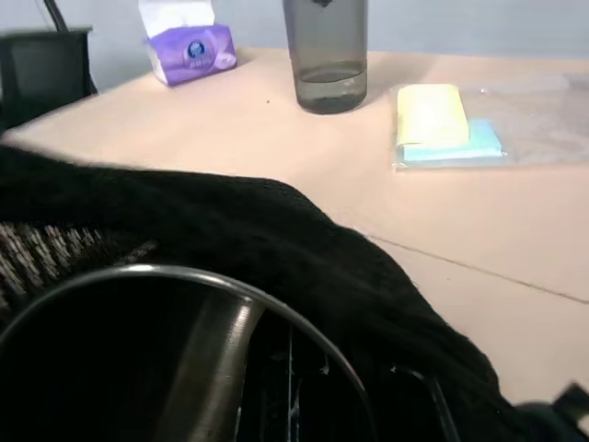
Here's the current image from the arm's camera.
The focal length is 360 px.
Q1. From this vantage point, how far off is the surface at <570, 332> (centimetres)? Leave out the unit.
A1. 17.1

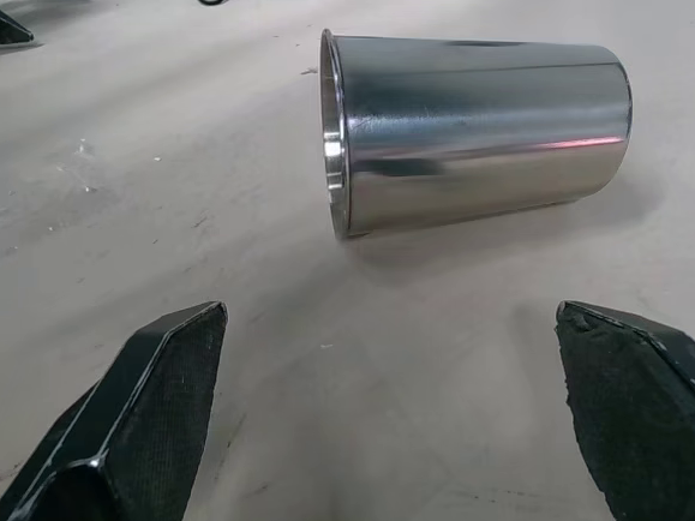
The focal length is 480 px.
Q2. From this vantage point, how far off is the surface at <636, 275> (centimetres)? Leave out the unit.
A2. 12.6

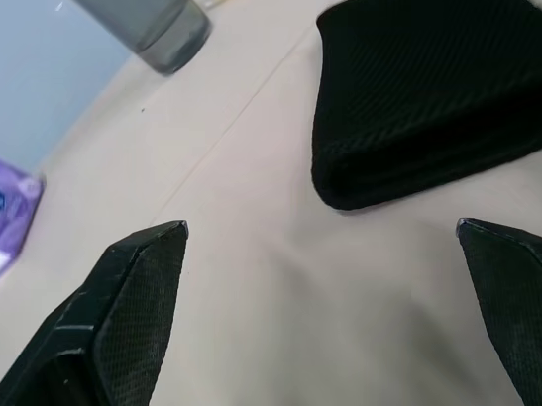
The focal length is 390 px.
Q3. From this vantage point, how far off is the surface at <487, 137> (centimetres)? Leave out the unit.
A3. 12.3

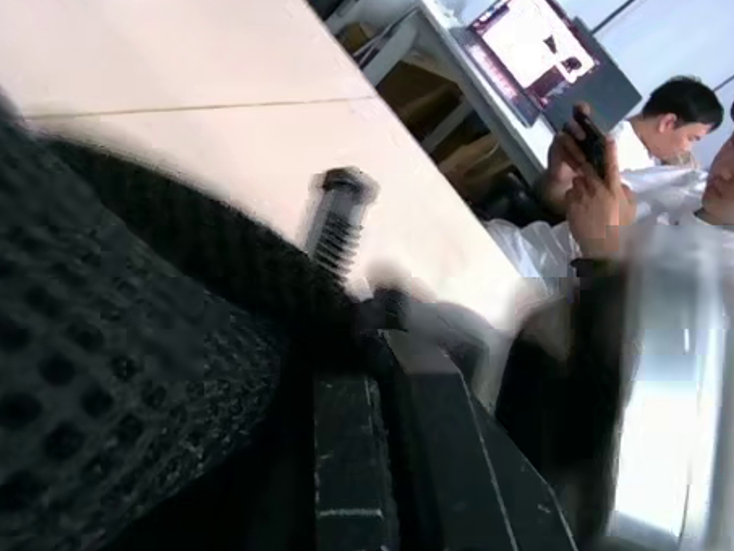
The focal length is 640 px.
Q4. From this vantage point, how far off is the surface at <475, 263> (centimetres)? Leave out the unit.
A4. 64.1

